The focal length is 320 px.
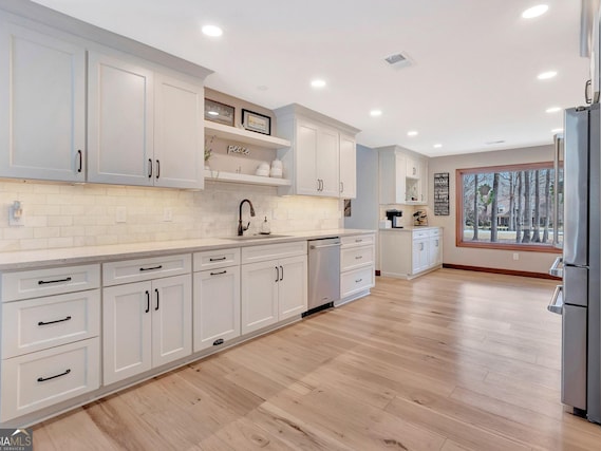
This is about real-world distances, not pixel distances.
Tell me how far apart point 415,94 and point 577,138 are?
180 centimetres

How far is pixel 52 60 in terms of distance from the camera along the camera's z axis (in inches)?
80.0

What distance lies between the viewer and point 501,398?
200 centimetres

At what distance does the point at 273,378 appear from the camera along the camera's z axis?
2.27m

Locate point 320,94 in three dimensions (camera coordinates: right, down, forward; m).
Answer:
(0.21, -1.38, 3.35)

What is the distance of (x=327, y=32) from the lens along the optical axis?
222 cm

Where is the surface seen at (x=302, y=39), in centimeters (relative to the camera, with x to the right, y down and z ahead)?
(2, -135, 231)

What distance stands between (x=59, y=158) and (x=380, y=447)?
8.34ft

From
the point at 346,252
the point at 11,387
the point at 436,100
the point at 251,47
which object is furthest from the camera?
the point at 346,252

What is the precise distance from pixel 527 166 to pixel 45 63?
7114 mm

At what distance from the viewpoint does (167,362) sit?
7.57 feet

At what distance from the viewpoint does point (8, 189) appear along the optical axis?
2112mm

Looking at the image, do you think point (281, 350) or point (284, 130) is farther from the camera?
point (284, 130)

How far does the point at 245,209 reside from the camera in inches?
140

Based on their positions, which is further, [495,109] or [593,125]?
[495,109]

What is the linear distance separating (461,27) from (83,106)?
103 inches

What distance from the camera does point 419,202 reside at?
6.71 metres

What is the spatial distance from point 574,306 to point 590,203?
1.96 ft

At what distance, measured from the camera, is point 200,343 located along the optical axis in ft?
8.21

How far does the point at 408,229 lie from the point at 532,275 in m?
2.52

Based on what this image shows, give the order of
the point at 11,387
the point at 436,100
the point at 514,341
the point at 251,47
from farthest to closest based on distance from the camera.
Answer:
the point at 436,100 > the point at 514,341 > the point at 251,47 > the point at 11,387

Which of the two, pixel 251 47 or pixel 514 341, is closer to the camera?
pixel 251 47

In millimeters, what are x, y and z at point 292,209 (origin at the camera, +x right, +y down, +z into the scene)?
(-110, -208, 4165)
